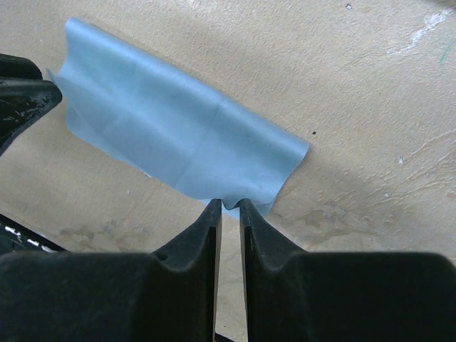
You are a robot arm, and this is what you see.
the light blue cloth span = 145 millimetres.
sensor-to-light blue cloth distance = 161 millimetres.
